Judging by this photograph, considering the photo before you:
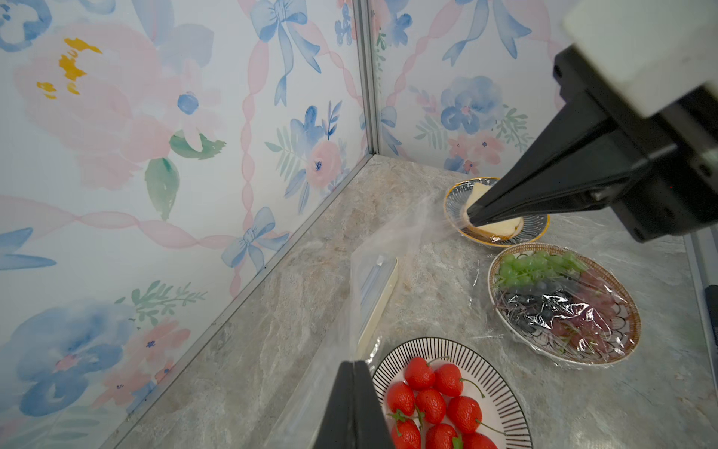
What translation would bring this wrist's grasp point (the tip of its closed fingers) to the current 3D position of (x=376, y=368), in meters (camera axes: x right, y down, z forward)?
(0.037, 0.163, 0.313)

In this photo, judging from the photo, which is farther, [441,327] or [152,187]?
[441,327]

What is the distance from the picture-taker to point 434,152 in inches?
30.62

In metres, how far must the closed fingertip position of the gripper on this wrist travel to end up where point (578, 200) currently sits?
0.169

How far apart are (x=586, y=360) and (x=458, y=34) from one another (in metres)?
0.626

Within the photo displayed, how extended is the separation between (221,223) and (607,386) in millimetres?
661

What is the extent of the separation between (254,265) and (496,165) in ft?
2.243

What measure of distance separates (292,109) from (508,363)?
1.969ft

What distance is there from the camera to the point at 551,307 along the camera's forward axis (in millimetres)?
385

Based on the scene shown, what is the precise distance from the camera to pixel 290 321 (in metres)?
0.483

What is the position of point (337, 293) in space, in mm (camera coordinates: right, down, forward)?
(-32, 123, 508)

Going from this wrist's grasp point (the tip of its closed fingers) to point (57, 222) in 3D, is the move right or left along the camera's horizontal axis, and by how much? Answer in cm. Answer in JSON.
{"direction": "left", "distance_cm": 35.7}

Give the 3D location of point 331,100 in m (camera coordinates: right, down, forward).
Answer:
(-0.058, -0.308, 0.647)

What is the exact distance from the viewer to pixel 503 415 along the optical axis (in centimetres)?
32.9

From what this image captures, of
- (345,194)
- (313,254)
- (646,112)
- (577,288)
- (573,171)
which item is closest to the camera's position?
(646,112)

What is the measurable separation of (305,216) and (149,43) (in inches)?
16.81

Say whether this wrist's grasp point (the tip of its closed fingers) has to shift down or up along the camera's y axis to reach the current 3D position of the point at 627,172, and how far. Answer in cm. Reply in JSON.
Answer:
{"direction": "up", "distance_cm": 7.5}

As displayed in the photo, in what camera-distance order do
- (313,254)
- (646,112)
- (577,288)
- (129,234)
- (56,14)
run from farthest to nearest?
1. (313,254)
2. (577,288)
3. (129,234)
4. (56,14)
5. (646,112)

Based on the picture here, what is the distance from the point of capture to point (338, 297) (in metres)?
0.503

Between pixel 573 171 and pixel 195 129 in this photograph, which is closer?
pixel 573 171

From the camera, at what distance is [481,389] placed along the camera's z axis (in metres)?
0.356

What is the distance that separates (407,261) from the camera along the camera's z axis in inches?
21.09

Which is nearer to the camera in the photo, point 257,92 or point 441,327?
point 441,327

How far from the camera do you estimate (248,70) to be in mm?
449

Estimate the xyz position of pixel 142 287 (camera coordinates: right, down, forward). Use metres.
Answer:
(-0.334, 0.087, 0.397)

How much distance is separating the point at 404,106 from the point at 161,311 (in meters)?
0.738

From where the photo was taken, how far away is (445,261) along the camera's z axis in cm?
52.5
